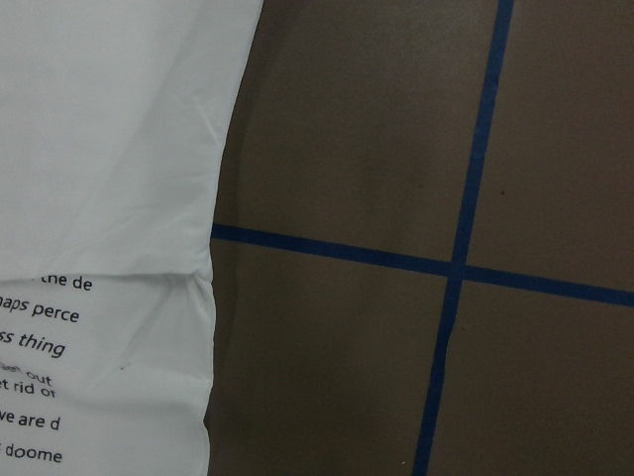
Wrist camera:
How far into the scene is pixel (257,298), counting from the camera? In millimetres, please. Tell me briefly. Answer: Pixel (257,298) is at a depth of 311 mm.
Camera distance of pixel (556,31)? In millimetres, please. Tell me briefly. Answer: The depth of pixel (556,31) is 305 mm.
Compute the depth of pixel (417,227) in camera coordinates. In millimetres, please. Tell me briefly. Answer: Looking through the camera, pixel (417,227) is about 309 mm away.
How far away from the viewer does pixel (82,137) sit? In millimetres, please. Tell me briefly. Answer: The distance between the lens and pixel (82,137) is 306 mm.
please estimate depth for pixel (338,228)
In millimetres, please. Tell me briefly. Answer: Pixel (338,228) lies at roughly 309 mm from the camera.
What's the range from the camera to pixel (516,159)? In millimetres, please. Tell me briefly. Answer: The estimated depth of pixel (516,159) from the camera is 307 mm.
